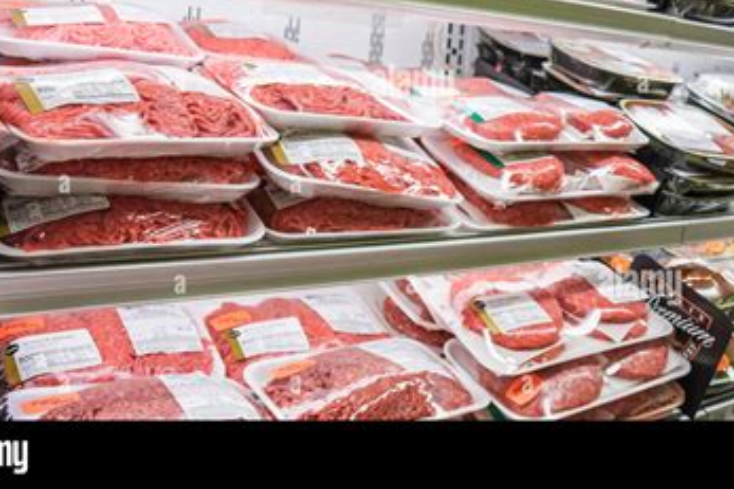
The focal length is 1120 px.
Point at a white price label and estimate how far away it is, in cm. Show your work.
Position in the image: (77, 89)
Edge pixels: (20, 92), (134, 87)
Span in pixels = sqrt((134 - 20)^2 + (92 - 87)^2) = 114 px
Real span ≈ 9.0 cm
Depth = focal length * real span / span in pixels = 1120 * 9.0 / 114 = 88.4 cm
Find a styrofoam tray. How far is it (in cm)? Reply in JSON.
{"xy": [138, 248], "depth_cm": 86.5}
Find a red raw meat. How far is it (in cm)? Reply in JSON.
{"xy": [98, 117], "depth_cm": 86.1}
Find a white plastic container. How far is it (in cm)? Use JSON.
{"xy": [72, 49], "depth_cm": 93.2}
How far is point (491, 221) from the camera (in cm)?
108.9
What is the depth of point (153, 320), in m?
1.064
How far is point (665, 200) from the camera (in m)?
1.231
